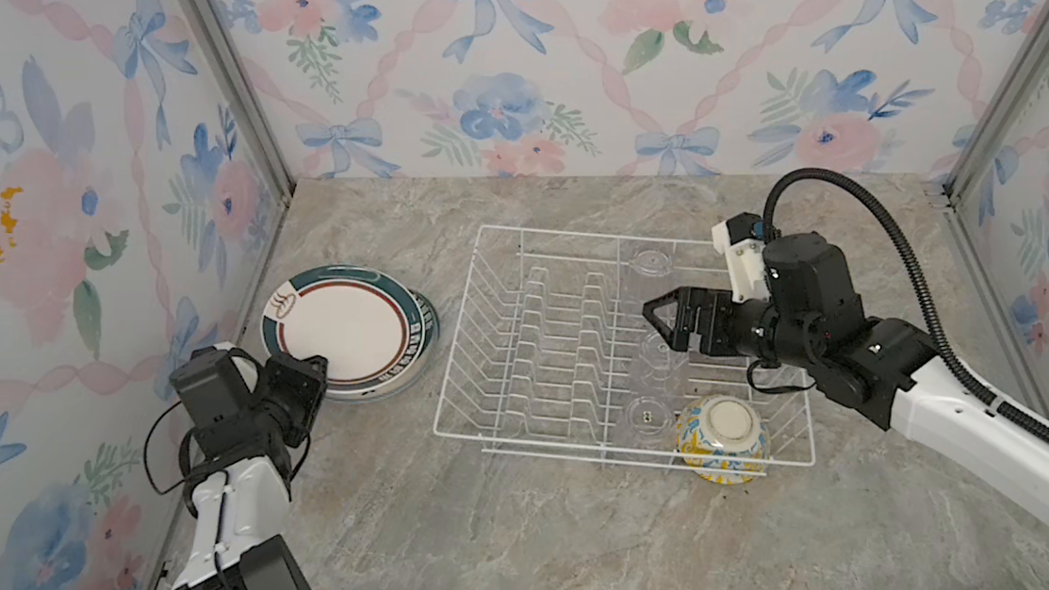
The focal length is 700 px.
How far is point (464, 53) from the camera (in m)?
1.06
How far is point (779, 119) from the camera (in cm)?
115.5
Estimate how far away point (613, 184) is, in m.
1.23
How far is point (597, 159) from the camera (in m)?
1.22
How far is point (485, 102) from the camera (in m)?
1.13
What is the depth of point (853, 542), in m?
0.86
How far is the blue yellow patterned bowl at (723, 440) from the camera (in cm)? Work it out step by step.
Real size ≈ 11.3 cm
Edges: (723, 393), (723, 486)
Size in pixels = 486 - 393 = 93 px
Distance = focal length * real size / size in pixels = 700 * 11.3 / 93 = 85.1 cm
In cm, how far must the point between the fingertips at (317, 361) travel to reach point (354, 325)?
8.2
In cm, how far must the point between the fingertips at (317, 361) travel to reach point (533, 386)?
28.3
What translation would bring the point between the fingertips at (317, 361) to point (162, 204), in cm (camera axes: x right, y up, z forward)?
-21.8, 20.1, 4.0
